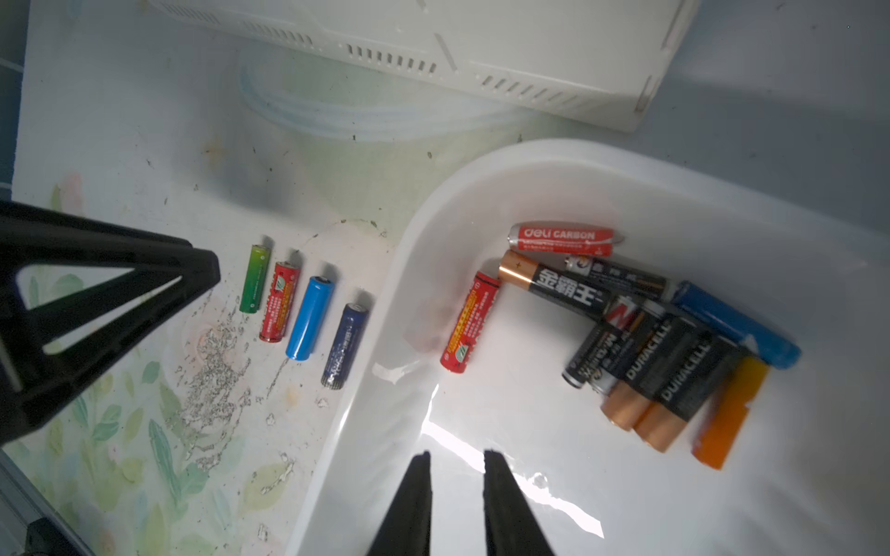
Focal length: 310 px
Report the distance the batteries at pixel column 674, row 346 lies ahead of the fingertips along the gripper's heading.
0.038 m
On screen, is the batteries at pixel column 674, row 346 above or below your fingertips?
above
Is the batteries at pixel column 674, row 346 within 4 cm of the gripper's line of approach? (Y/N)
N
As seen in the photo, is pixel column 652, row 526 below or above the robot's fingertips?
below
